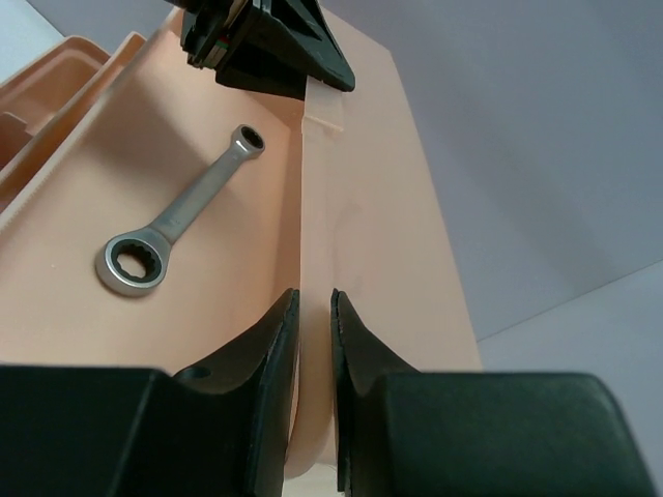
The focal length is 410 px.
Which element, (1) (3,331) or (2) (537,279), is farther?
(2) (537,279)

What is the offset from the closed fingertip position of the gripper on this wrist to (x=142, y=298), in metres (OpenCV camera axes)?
(-0.099, 0.008, 0.076)

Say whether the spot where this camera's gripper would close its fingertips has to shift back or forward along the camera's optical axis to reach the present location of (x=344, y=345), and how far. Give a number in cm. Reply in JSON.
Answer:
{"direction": "back", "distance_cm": 5.6}

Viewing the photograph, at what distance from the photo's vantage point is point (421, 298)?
0.657 feet

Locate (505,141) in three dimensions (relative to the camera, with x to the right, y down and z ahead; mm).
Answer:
(219, -143, 509)

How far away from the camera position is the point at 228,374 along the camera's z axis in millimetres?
74

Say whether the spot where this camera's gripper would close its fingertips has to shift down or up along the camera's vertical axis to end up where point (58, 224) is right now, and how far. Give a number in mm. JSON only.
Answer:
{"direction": "up", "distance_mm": 33}

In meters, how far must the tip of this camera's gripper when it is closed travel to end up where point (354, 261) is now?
0.051

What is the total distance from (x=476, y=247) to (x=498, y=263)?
0.043 meters

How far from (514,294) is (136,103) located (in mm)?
565

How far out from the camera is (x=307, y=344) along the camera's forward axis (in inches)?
5.15

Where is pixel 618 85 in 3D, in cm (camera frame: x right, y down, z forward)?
(32.2, -19.0, 44.9)

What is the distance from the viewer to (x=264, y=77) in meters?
0.261

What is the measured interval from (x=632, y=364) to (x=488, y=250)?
22.2 cm

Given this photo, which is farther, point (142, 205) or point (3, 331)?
point (142, 205)

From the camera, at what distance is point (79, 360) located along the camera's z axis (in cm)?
19.0

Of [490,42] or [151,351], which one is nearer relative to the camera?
[151,351]

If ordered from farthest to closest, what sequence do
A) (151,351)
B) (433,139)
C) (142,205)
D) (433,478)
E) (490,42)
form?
(433,139)
(490,42)
(142,205)
(151,351)
(433,478)

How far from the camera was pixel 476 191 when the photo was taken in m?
0.553

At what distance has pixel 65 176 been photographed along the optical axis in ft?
0.749

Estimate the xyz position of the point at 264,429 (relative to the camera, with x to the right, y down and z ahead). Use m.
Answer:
(-0.012, 0.031, 0.072)

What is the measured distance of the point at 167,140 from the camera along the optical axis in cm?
29.4

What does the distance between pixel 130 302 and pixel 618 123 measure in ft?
1.779

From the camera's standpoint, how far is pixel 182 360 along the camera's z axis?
224mm

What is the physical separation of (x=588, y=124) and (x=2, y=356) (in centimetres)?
57.7

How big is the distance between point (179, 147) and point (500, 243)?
46.2 centimetres

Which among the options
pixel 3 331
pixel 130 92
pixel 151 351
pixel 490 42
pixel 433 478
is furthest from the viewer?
pixel 490 42
